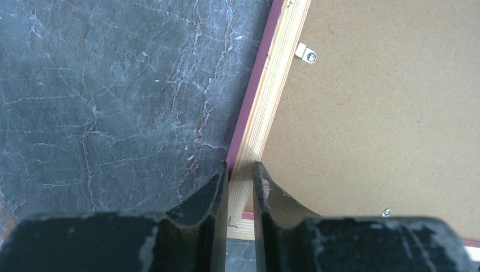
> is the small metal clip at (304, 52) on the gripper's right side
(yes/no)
yes
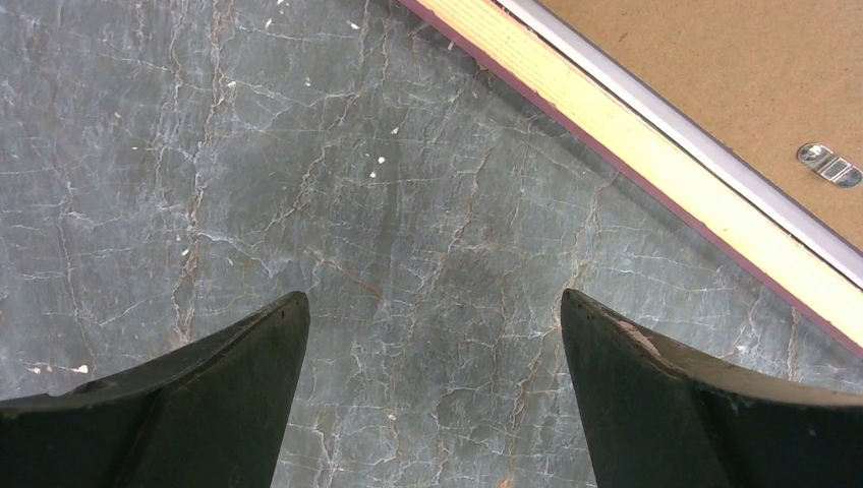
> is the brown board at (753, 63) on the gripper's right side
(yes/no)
yes
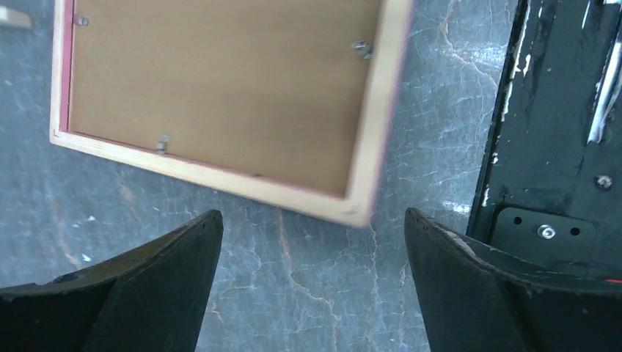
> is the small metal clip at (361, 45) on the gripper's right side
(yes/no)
yes
